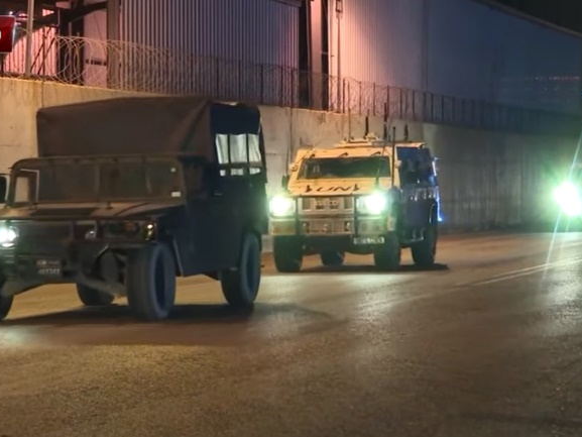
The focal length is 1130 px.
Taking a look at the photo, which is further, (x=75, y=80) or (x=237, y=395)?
(x=75, y=80)

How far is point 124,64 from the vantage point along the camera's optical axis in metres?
25.5

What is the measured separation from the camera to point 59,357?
1072cm

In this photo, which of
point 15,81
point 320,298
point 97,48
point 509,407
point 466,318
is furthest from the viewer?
point 97,48

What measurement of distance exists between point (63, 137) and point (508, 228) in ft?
94.0

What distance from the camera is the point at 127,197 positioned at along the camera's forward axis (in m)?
13.9

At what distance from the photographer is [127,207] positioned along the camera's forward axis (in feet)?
43.1

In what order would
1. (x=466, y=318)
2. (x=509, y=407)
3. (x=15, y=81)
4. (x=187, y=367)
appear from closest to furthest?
(x=509, y=407) → (x=187, y=367) → (x=466, y=318) → (x=15, y=81)

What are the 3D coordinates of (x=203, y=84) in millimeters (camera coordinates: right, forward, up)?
(-2185, 28159, 3343)

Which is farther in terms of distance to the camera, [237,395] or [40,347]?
[40,347]

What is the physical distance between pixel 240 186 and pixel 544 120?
1624 inches

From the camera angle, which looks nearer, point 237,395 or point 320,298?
point 237,395

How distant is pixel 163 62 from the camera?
2662 centimetres

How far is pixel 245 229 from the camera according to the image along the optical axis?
15065 millimetres

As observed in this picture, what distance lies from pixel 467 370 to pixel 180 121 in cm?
612

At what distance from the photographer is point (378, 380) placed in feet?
31.0

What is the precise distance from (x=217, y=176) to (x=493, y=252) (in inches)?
524

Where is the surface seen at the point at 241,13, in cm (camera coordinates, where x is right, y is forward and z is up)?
(-142, 3253, 590)

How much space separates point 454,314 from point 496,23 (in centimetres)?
3795

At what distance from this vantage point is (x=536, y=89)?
180 ft

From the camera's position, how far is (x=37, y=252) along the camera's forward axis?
42.4 ft

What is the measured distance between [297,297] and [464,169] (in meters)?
25.6

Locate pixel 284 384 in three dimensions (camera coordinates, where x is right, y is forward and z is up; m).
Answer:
(-0.05, 9.33, -1.37)
